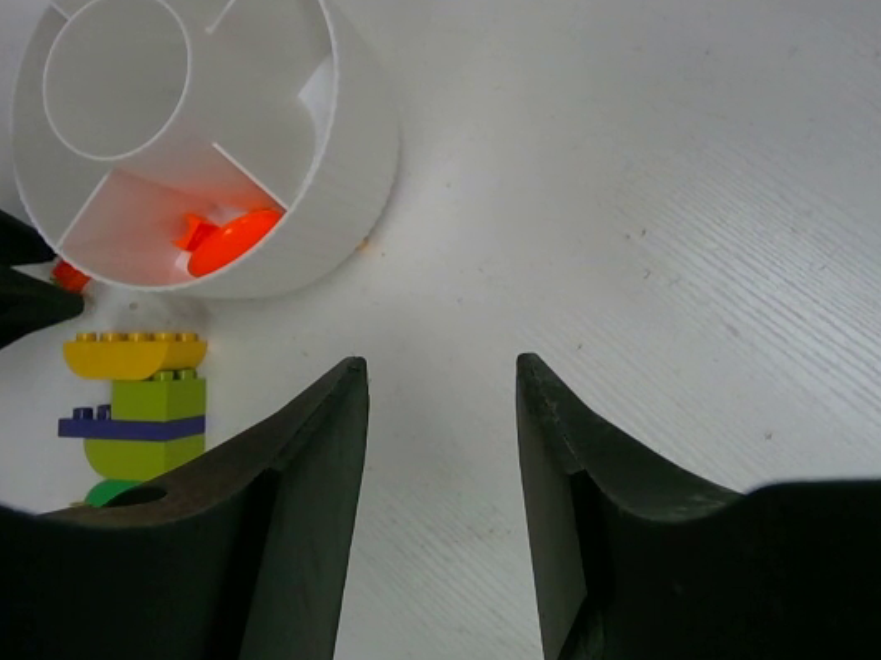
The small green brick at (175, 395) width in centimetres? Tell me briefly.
The small green brick at (175, 395): about 2.2 centimetres.
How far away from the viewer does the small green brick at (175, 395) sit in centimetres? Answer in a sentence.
Its depth is about 32.1 centimetres.
